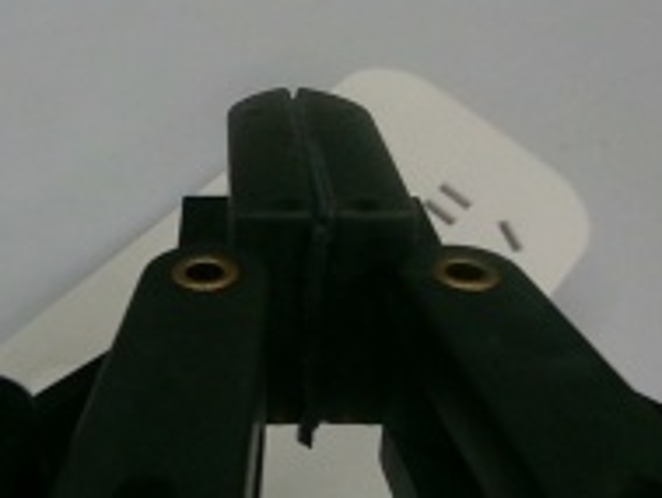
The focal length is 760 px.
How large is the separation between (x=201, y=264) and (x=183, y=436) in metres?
0.024

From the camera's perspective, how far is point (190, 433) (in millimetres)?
57

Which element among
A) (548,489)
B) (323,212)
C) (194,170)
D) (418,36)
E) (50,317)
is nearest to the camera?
(548,489)

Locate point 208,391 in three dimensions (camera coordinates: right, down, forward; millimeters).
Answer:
(-10, 11, 62)

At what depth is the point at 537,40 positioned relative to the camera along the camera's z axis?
0.852 ft

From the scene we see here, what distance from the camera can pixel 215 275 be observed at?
78mm

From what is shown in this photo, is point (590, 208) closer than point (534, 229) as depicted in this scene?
No

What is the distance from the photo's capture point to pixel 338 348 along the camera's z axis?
8.8 centimetres

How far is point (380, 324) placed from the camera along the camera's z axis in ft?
0.288

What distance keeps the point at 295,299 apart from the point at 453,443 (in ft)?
0.077

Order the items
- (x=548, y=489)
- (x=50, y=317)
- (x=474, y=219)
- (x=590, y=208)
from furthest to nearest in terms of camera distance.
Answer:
(x=590, y=208) → (x=474, y=219) → (x=50, y=317) → (x=548, y=489)

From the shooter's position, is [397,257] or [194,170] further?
[194,170]

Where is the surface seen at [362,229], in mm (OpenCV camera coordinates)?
(3, -2, 84)

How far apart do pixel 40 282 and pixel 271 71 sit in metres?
0.095

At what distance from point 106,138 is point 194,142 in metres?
0.024

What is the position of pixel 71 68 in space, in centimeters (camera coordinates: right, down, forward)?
(-7.5, -5.2, 21.0)

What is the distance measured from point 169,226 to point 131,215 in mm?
40

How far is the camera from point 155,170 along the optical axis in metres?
0.198

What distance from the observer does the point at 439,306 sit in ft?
0.249

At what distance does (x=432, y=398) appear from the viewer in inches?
2.97

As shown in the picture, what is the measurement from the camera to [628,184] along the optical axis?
233mm

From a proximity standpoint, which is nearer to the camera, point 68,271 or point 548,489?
point 548,489

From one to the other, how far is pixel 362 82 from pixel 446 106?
2.1 centimetres
